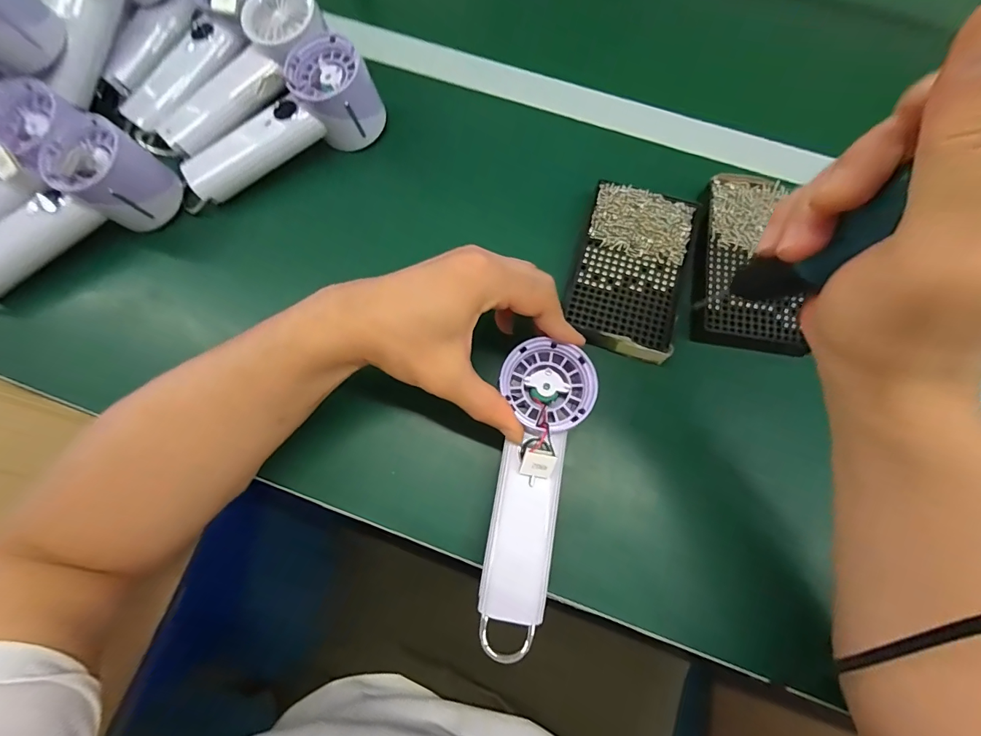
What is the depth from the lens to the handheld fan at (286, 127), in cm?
35.4
